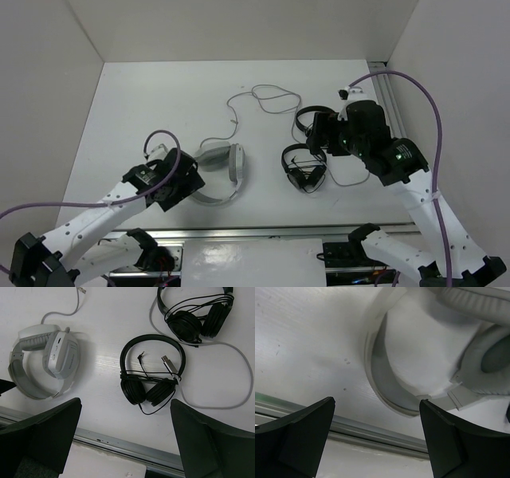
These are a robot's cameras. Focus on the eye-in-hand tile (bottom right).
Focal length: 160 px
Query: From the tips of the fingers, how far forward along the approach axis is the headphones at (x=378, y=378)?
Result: 2.6 in.
